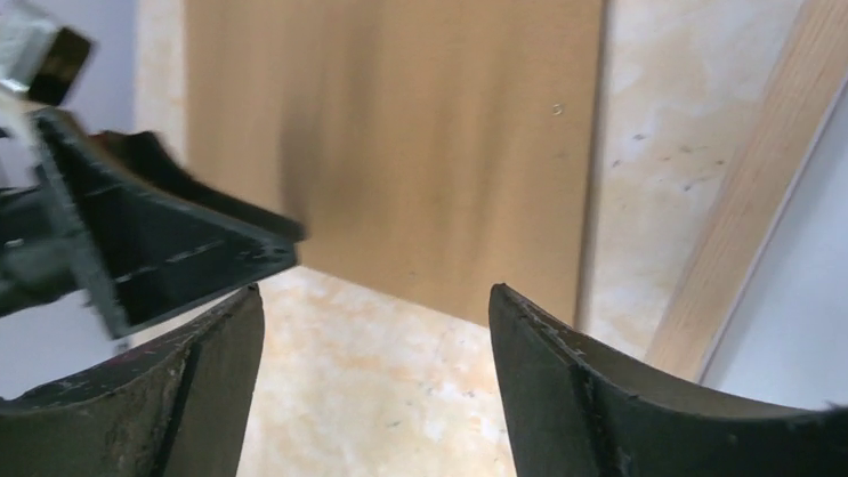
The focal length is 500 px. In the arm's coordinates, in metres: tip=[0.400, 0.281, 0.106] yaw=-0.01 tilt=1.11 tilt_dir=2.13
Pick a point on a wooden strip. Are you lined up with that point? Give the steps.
Wooden strip: pixel (824, 46)
Spot straight below the gripper: (531, 274)
Gap right in the image: about 0.094 m
Gap up in the image: about 0.072 m
Image right, in the arm's axes = (cos(yaw), sin(yaw)) = (cos(-0.01), sin(-0.01)) = (1.000, -0.010)
Image up, in the arm's axes = (-sin(yaw), cos(yaw)) = (0.010, 1.000)
Move = gap right * image right + gap up * image up = 0.094 * (1.000, -0.010) + 0.072 * (0.010, 1.000) = (0.095, 0.071) m
New position = tip + move = (0.400, 0.281) + (0.095, 0.071) = (0.495, 0.352) m
Distance to move = sqrt(0.095^2 + 0.071^2) = 0.119 m
Lined up (within 0.02 m)? 0.119 >= 0.02, so no
